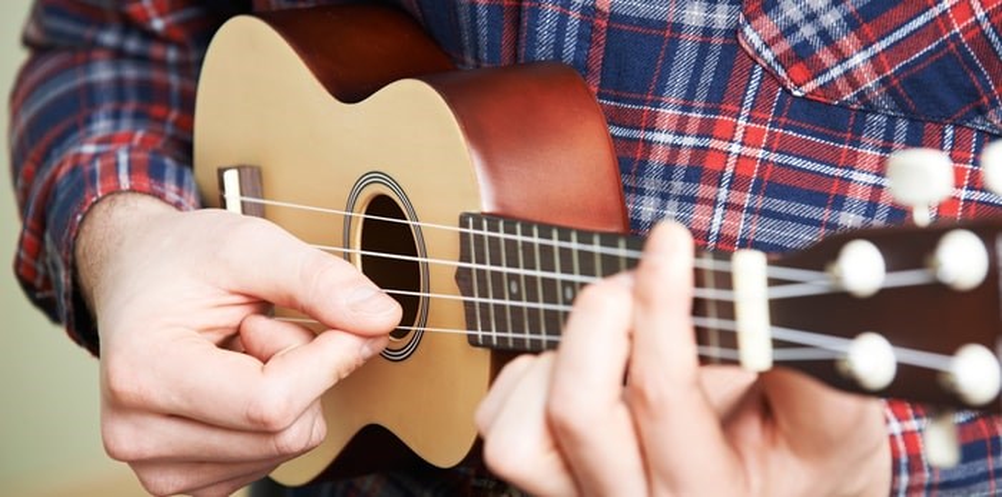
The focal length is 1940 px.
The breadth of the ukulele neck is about thirty-nine millimetres.
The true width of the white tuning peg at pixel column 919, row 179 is eighteen millimetres.
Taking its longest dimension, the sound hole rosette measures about sixty-eight millimetres.
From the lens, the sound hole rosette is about seven hundred eight millimetres away.
